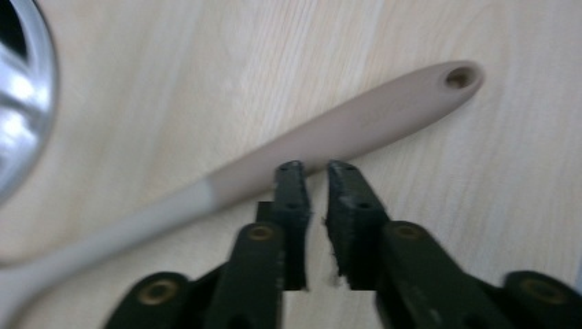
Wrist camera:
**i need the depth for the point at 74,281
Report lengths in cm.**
Roughly 14.7cm.

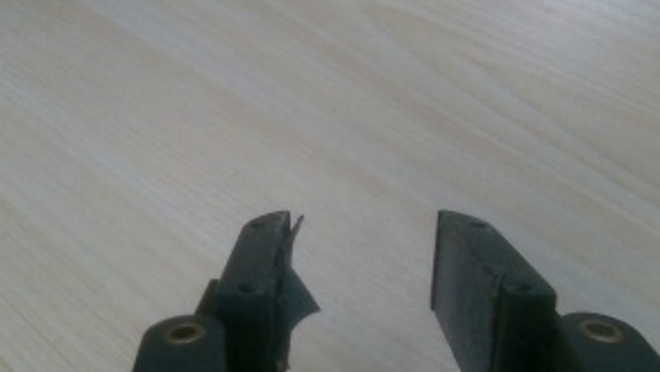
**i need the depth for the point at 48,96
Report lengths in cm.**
Roughly 20.2cm.

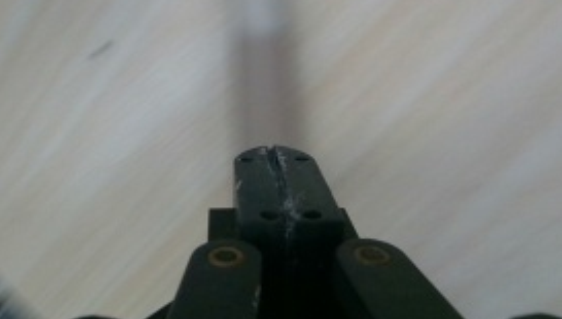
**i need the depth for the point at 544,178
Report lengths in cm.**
Roughly 16.0cm.

